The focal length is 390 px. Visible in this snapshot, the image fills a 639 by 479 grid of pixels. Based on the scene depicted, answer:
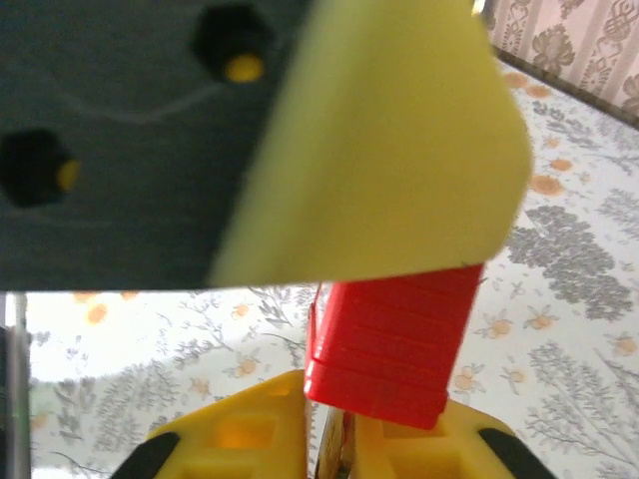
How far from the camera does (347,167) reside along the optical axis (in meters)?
0.03

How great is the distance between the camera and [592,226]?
0.38 metres

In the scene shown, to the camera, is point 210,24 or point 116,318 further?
point 116,318

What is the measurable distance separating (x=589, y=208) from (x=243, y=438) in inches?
17.34

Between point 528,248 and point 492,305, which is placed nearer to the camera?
point 492,305

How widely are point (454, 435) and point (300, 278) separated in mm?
48

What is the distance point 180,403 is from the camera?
0.34 m

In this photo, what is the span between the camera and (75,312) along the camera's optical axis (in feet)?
1.36

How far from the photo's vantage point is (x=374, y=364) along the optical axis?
0.179 feet

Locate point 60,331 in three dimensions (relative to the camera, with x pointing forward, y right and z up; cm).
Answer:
(40.3, -27.4, -9.7)

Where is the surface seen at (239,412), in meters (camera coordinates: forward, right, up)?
(0.071, -0.015, -0.032)

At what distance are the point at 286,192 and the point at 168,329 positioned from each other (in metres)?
0.40

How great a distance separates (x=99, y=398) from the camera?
1.155ft

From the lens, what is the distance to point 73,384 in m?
0.36

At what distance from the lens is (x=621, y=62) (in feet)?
1.52

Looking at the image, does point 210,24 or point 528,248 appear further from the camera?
point 528,248

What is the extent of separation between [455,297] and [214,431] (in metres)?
0.05
